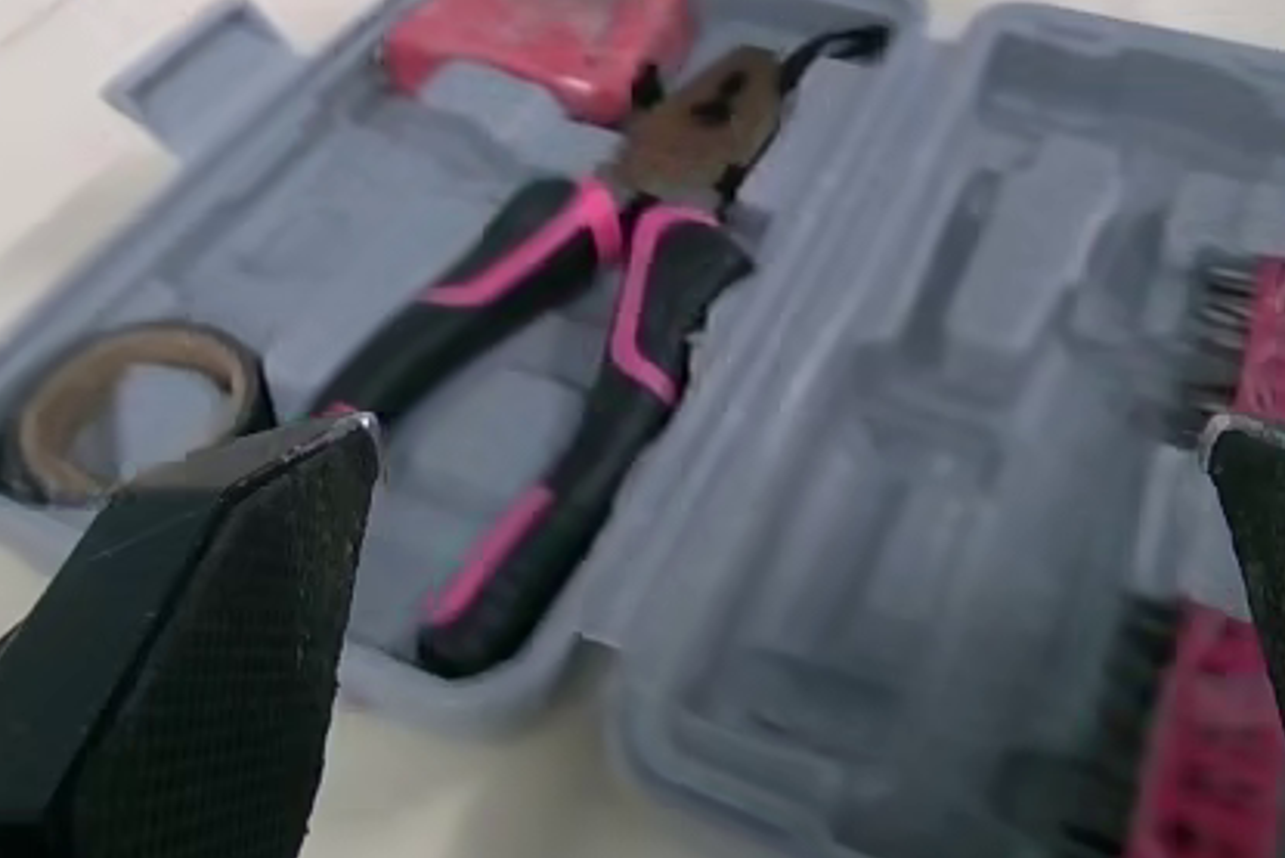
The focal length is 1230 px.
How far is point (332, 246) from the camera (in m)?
0.243
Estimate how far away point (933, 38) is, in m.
0.267
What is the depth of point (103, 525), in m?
0.072
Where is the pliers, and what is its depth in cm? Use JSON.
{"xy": [651, 209], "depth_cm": 23.5}
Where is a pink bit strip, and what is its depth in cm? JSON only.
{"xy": [534, 503], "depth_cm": 18.8}
